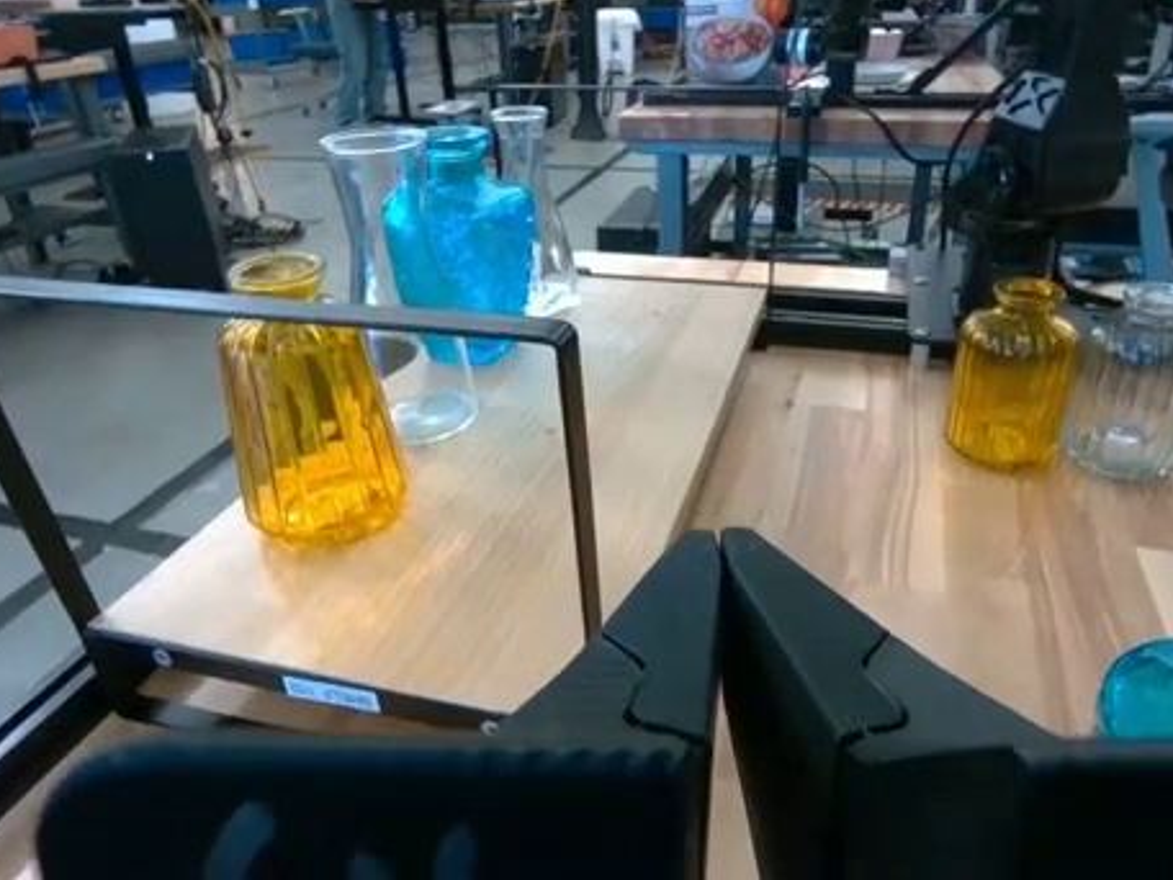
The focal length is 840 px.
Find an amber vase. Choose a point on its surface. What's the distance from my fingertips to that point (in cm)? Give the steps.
Where the fingertips would meet: at (726, 570), depth ≈ 11.0 cm
Amber vase: at (1017, 338), depth ≈ 44.0 cm
Ahead = object depth − fingertip depth = 44.0 − 11.0 = 33.0 cm
Right of the fingertips ≈ 18.5 cm
Down from the fingertips ≈ -6.5 cm
Distance = √(ahead² + right² + down²) = √(33.0² + 18.5² + (-6.5)²) = 38.4 cm
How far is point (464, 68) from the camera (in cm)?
547.8
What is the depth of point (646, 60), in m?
5.178
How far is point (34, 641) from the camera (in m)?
1.593
